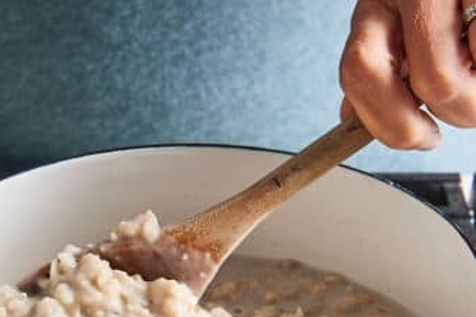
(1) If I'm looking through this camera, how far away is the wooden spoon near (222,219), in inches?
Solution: 32.4
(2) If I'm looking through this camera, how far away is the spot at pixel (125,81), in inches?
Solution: 45.8
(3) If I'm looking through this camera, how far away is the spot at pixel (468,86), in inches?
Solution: 32.1
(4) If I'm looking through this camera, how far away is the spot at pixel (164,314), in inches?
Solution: 31.0
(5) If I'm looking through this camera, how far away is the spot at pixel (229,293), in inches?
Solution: 34.3
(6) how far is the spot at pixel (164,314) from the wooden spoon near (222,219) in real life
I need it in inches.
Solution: 2.2
